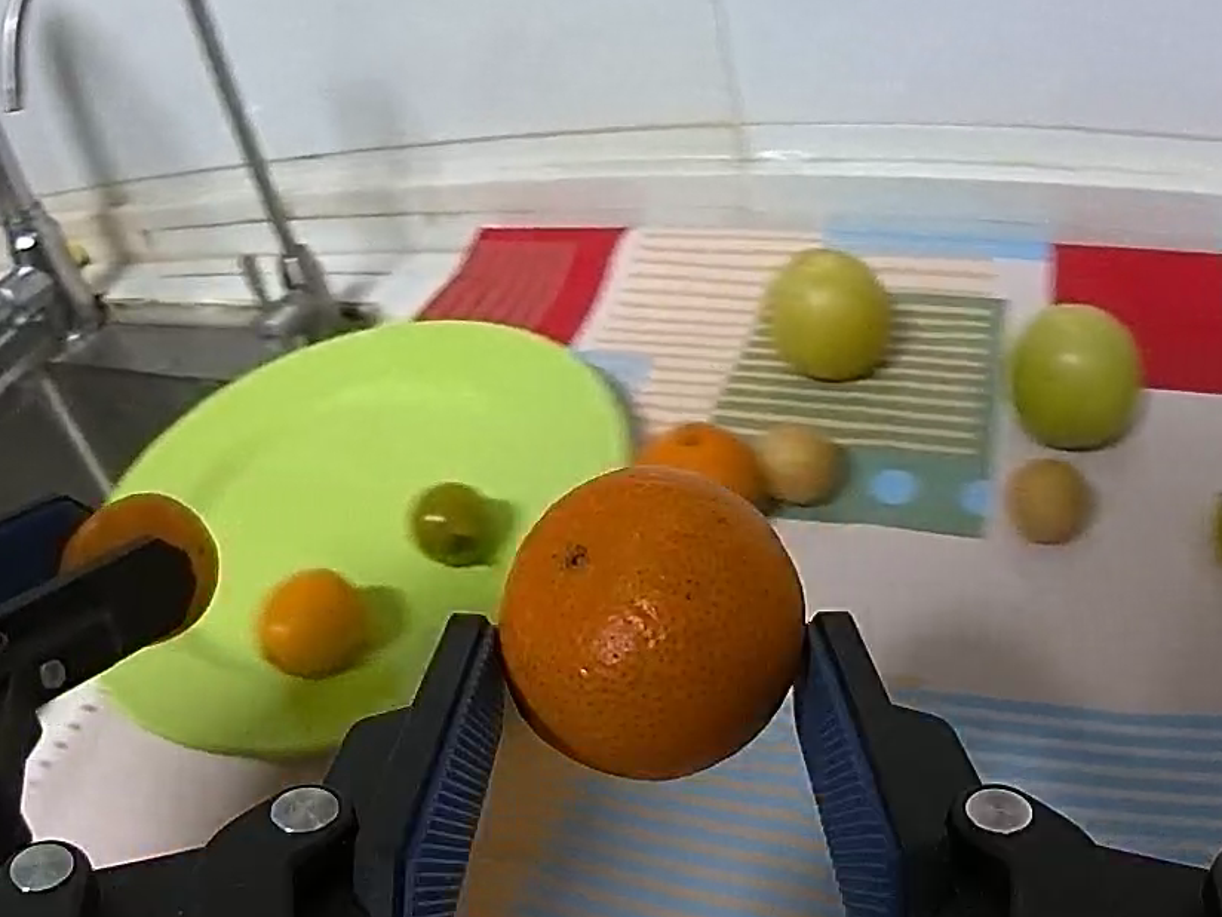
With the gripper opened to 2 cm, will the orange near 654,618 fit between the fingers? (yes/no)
No.
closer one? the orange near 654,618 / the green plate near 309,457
The orange.
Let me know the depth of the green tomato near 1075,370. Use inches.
10.9 in.
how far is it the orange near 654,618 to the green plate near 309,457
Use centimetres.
29.6 cm.
